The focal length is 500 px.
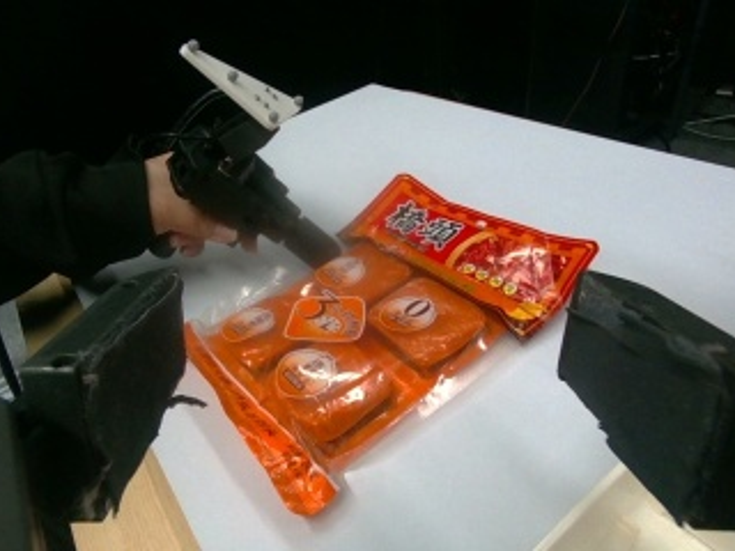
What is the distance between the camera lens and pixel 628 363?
7.9 cm

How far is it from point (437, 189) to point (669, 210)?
0.615 feet

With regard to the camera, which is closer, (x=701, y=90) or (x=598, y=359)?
(x=598, y=359)

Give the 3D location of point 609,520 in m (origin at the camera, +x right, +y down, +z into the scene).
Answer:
(0.096, 0.098, 0.208)

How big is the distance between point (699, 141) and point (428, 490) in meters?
1.937

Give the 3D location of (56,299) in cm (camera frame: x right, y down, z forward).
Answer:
(-28.3, 2.2, 42.8)

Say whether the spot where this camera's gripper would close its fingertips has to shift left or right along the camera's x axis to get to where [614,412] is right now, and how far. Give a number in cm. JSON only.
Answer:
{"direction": "right", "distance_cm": 4.1}

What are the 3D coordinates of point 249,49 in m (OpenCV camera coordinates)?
(-0.304, -0.580, 1.251)

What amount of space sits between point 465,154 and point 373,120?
16.3cm

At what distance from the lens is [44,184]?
32.4 cm

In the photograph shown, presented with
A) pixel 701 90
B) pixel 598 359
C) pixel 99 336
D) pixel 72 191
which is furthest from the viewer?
pixel 701 90

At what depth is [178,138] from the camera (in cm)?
33.0

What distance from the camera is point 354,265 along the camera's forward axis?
0.379m

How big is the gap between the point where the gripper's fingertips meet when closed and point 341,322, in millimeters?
214

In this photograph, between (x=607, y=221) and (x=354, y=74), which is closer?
(x=607, y=221)

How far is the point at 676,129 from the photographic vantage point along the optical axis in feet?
5.598

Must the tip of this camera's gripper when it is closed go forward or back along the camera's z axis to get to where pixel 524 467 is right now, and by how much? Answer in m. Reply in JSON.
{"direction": "forward", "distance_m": 0.144}

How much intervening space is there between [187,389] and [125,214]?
0.131 m

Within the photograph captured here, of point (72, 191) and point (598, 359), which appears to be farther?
point (72, 191)

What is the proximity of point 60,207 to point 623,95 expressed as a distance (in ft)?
5.427

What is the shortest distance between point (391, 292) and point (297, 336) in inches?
2.80

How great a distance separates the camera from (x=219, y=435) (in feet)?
0.956

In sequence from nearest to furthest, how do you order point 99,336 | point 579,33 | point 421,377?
point 99,336 → point 421,377 → point 579,33

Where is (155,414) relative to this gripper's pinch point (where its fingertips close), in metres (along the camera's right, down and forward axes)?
(-0.034, 0.017, -0.033)

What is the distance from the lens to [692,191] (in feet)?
1.414

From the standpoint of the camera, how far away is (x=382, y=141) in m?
0.590

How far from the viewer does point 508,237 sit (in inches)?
14.82
